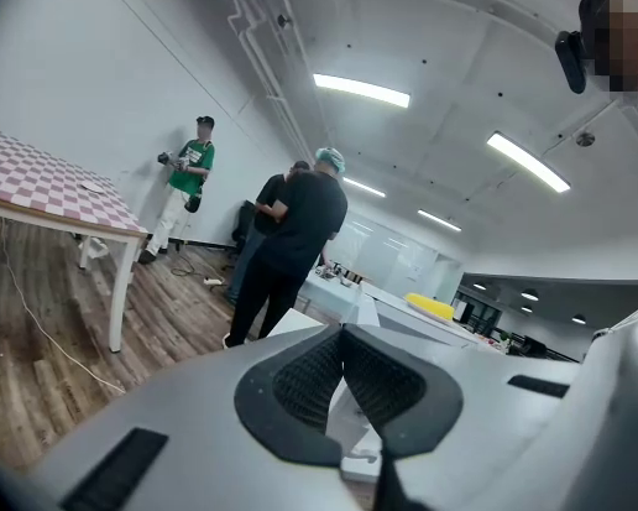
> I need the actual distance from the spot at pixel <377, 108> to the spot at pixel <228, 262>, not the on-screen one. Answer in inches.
Just about 153.7 in.
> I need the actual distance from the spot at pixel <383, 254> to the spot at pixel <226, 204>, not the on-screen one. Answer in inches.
Just about 171.5 in.
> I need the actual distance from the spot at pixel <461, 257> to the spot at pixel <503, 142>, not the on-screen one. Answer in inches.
Just about 173.5 in.
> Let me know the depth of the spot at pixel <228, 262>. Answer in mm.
Somewhere near 3200 mm.
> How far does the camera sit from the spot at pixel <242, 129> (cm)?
It's about 269.2 cm away.
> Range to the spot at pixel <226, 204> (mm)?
The depth is 3333 mm.
